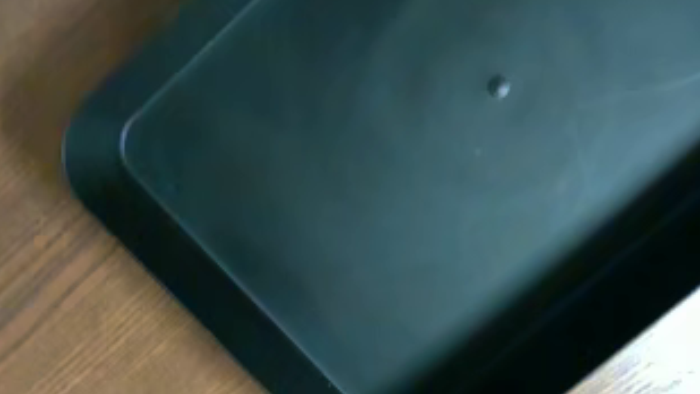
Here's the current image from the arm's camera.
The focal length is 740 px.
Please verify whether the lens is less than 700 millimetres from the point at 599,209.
Yep
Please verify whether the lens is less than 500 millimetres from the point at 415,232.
Yep
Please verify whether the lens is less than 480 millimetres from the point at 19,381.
Yep
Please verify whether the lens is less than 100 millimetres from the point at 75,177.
Nope
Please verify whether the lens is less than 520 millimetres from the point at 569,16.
Yep
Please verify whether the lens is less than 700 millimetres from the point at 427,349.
Yep
